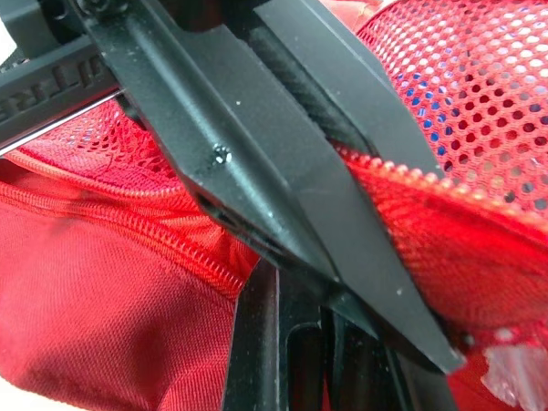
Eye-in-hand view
[request] How far does the camera sit from pixel (x=56, y=5)?
[reply] That's 0.063 metres.
[request] How far does the camera sit from pixel (x=132, y=381)?
[reply] That's 0.080 metres.
[request] How far does the camera sit from pixel (x=17, y=72)?
[reply] That's 0.064 metres.
[request] How far does the camera sit from pixel (x=257, y=87)?
[reply] That's 0.053 metres.
[request] How far does the camera sit from pixel (x=199, y=314)?
[reply] That's 0.087 metres.
[request] How far does the camera sit from pixel (x=211, y=29)?
[reply] That's 0.055 metres.
[request] How far are pixel (x=274, y=307) and pixel (x=257, y=87) from each other?
[reply] About 0.038 metres.
[request] Pixel (x=274, y=307) — depth?
[reply] Around 0.065 metres.
